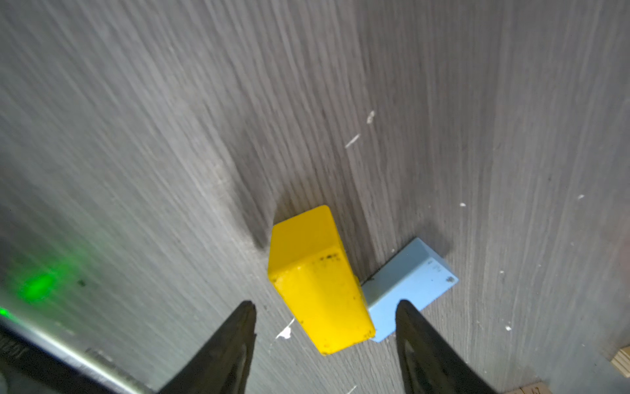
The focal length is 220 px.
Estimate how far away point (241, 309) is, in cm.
8.8
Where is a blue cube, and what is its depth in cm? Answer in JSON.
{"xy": [416, 276], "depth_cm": 11.2}
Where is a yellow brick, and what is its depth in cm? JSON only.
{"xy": [313, 279], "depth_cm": 8.4}
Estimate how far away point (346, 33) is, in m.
0.074
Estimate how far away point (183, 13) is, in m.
0.066
